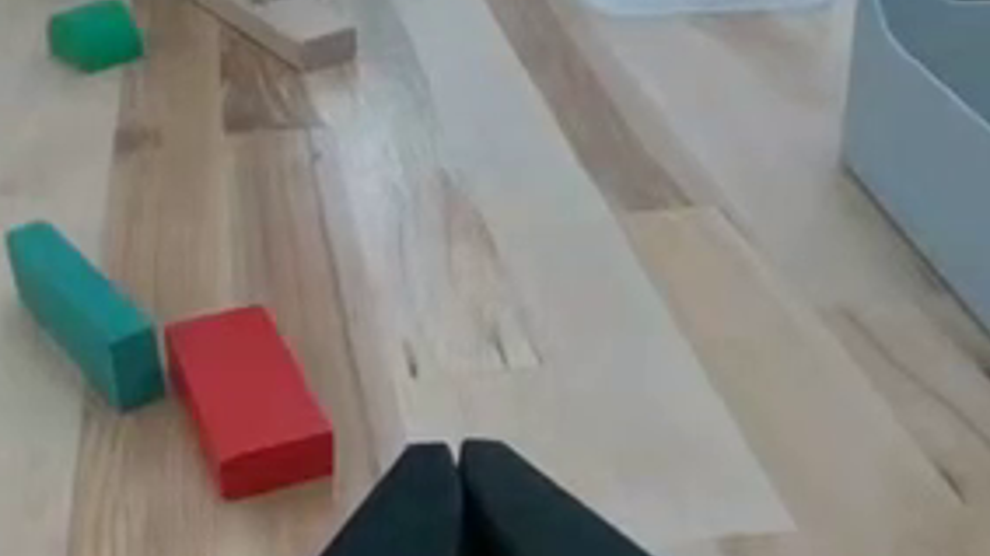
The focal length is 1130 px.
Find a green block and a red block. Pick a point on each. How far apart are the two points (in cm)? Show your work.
Green block: pixel (96, 323), depth ≈ 31.2 cm
Red block: pixel (236, 375), depth ≈ 30.5 cm
Offset across the image ≈ 4.2 cm
Depth offset = 31.2 - 30.5 = 0.7 cm
Distance = sqrt(offset across the image^2 + depth offset^2) = sqrt(4.2^2 + 0.7^2) = 4.3 cm
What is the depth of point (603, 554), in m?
0.08
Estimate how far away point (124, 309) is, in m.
0.32
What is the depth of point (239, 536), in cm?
27.5
